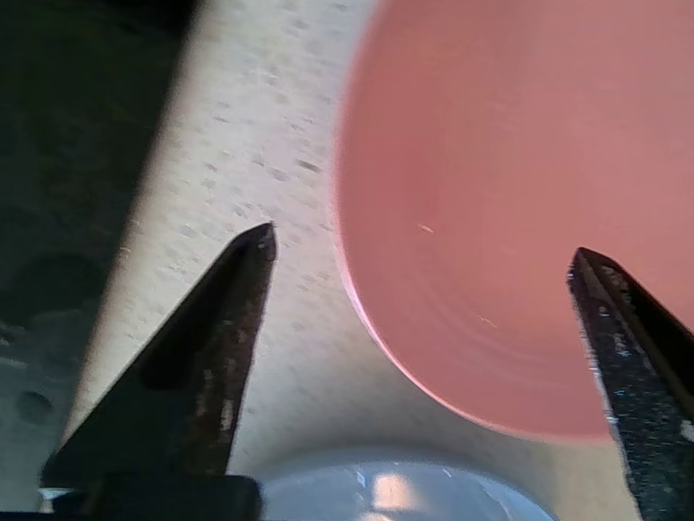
[request] Judge whether pixel (655,134) lies more than 10 inches away from the camera.
[reply] no
[request] Give me the range from the camera to pixel (475,327). Use inches. Tell me briefly.
[reply] Close to 7.3 inches.
[request] Say the depth of pixel (614,112). Use inches. Tell me briefly.
[reply] Its depth is about 6.5 inches.
[request] Range to pixel (440,60) in inches? Tell me briefly.
[reply] It's roughly 6.1 inches from the lens.
[request] I need to know if pixel (406,40) is closer than 3.4 inches to the camera.
[reply] no
